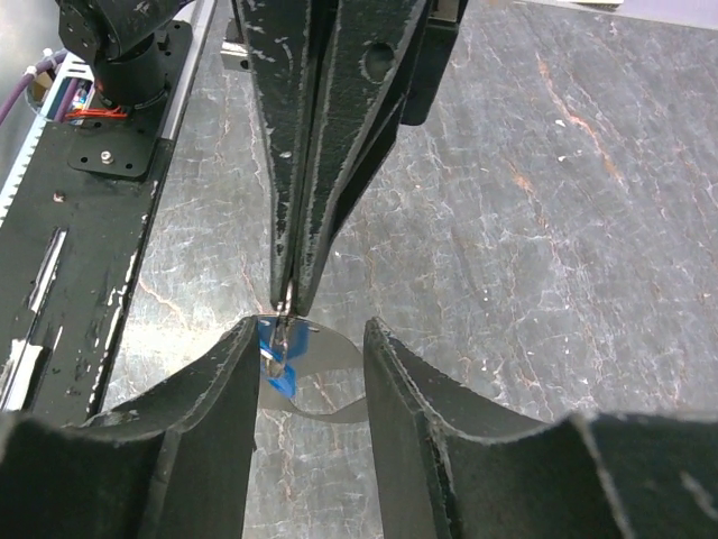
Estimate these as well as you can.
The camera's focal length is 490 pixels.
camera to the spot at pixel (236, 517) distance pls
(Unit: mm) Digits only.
103
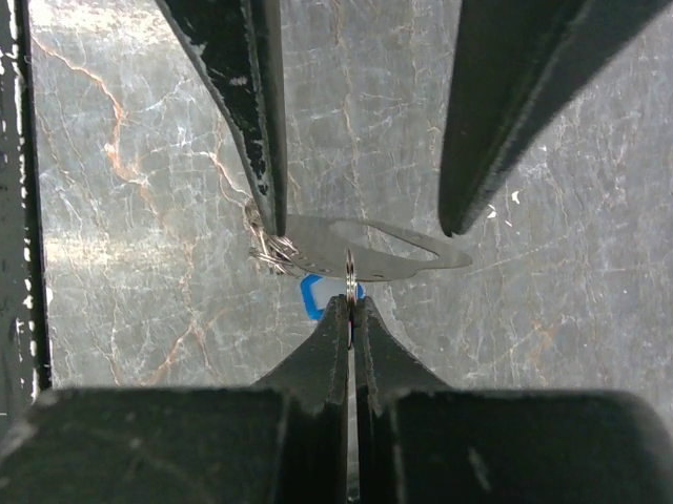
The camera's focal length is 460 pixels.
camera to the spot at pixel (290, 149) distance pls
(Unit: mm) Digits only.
329
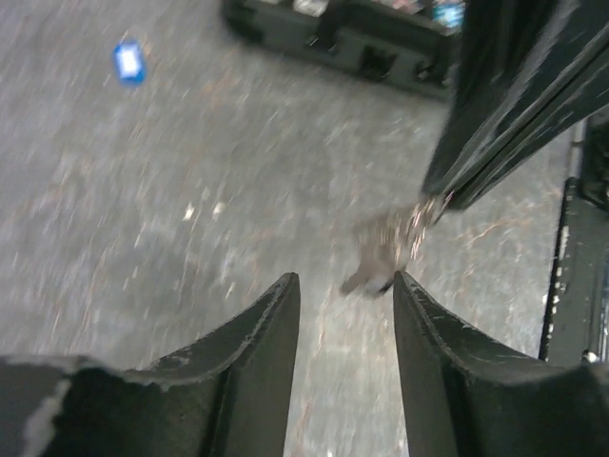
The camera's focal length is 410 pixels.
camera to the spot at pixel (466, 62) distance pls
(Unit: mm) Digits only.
126
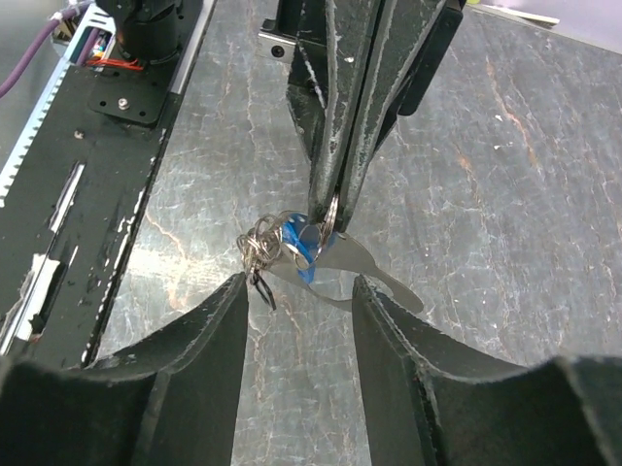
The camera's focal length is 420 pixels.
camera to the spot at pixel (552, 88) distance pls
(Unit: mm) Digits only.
585
